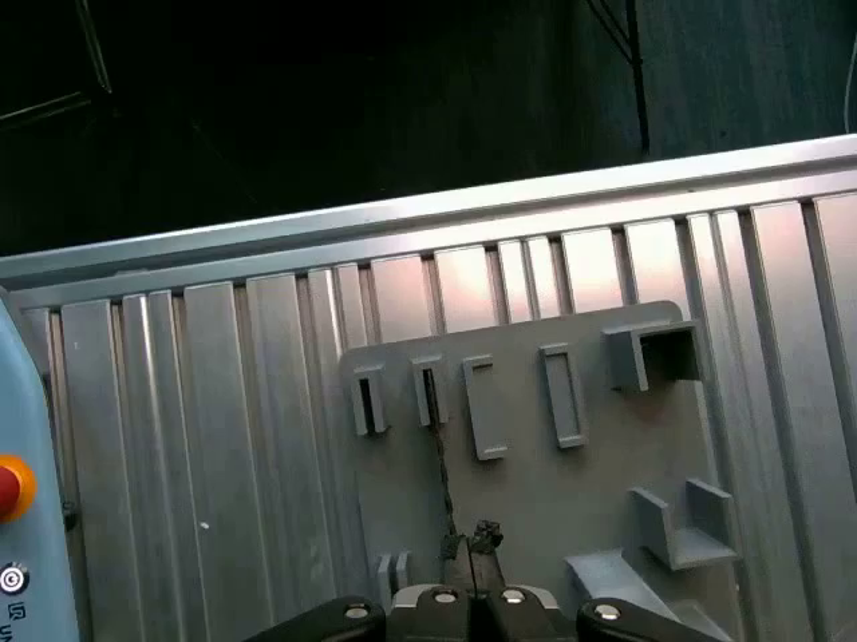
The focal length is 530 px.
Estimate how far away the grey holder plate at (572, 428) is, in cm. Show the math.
Physical span: about 21.0 cm
Edges: (362, 515), (707, 464)
Span in pixels = sqrt((707 - 362)^2 + (515 - 464)^2) = 349 px
Depth = focal length * physical span / span in pixels = 530 * 21.0 / 349 = 31.9 cm
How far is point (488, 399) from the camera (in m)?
0.32
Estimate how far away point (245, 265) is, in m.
0.34
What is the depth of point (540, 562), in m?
0.32
